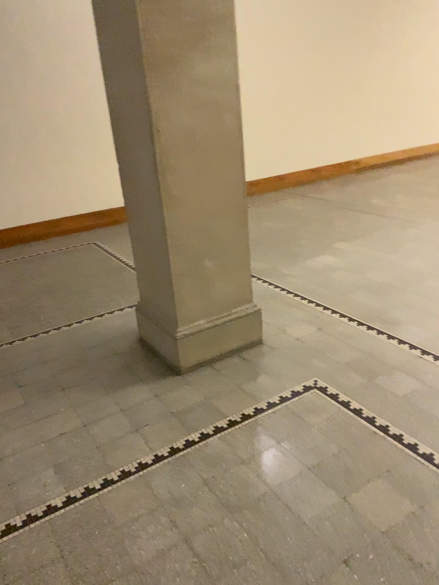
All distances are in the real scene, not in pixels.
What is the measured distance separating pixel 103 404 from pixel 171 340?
1.69ft

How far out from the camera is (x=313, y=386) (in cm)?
262

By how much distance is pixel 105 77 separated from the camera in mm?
2602

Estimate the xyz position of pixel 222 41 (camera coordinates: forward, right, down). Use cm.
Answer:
(241, 2, -122)

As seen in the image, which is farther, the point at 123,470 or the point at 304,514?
the point at 123,470

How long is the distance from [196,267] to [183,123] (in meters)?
0.78

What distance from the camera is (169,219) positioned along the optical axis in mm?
2572

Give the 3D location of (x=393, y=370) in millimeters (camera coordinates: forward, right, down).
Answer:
(2697, 972, 468)

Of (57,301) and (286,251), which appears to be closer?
(57,301)

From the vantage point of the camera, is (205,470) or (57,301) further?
(57,301)

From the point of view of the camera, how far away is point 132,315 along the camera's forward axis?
3676mm

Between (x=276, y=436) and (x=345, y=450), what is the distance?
1.03 feet

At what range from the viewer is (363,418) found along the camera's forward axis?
233 cm

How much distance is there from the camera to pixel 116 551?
5.74 feet

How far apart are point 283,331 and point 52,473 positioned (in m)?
1.66

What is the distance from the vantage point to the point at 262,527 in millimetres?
1798

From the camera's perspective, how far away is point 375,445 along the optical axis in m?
2.15

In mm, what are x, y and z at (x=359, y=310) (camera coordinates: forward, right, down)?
(3395, 984, 173)

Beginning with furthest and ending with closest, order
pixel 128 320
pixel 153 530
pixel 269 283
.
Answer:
pixel 269 283
pixel 128 320
pixel 153 530

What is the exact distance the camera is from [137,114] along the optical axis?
8.24 ft

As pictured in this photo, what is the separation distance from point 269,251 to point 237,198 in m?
2.05

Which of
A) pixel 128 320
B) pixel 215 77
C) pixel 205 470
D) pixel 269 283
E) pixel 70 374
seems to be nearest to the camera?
pixel 205 470

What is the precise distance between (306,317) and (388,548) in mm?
1826
